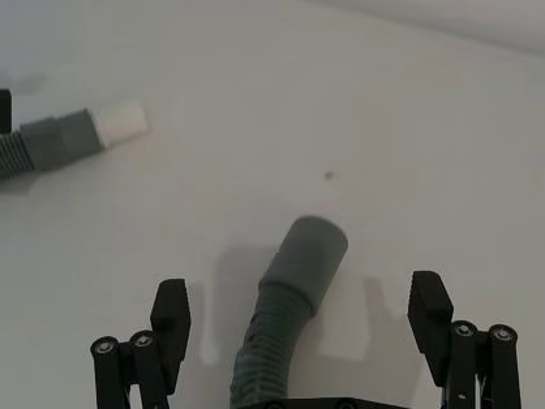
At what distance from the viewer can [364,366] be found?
0.217 metres

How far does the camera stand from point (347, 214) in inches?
10.50

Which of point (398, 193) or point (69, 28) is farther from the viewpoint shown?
point (69, 28)

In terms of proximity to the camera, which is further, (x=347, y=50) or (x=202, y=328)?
(x=347, y=50)

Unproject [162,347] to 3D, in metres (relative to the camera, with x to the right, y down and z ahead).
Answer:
(-0.032, 0.042, 0.148)

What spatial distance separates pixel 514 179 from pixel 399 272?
0.296 ft

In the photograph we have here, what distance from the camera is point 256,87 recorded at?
0.330 meters

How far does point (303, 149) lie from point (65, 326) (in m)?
0.156

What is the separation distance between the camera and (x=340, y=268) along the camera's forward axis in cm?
24.7

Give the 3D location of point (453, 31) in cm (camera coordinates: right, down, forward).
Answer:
(13.4, -12.8, 38.3)

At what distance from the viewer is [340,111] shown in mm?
315

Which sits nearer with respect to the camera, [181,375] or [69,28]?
[181,375]

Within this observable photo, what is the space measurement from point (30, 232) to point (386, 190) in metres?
0.187

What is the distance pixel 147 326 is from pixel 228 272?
45 millimetres

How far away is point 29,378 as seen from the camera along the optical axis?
218mm

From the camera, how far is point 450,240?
25.4cm

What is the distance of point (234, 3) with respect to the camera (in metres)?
0.394

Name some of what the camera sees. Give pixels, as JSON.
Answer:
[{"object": "plain wide cuff", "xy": [305, 253]}]
